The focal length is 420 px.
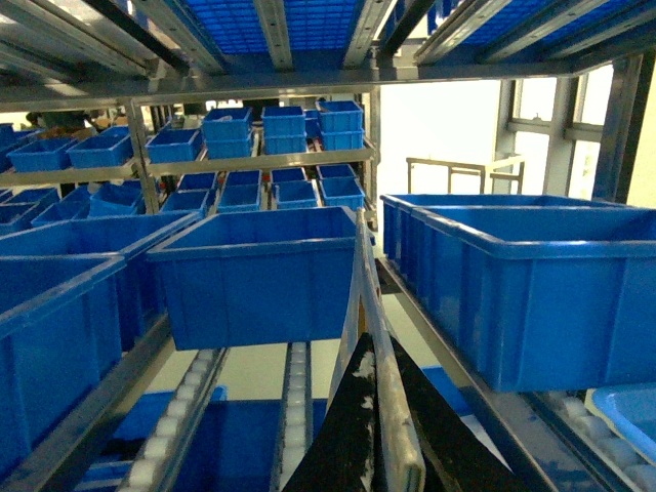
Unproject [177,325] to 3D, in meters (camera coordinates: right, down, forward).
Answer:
(-0.251, 0.109, 0.646)

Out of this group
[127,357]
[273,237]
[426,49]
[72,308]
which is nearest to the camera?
[72,308]

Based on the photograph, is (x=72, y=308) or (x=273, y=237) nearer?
(x=72, y=308)

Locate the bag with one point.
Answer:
[381, 309]

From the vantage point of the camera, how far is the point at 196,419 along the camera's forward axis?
1.745ft

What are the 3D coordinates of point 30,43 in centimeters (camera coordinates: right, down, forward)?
(-52.0, -35.9, 69.3)

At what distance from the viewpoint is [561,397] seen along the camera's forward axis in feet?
1.553

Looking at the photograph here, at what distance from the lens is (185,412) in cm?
51.7

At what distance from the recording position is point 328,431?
0.221 feet

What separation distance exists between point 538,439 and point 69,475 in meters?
0.460

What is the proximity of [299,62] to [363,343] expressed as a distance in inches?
35.77

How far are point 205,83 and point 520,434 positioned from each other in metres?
0.892

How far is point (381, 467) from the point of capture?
0.069 metres

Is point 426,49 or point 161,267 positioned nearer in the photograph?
point 161,267

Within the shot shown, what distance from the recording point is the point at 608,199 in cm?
93.6

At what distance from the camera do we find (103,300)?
526 mm

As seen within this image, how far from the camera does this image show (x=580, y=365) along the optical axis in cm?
45.0

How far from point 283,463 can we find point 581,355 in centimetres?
34.4
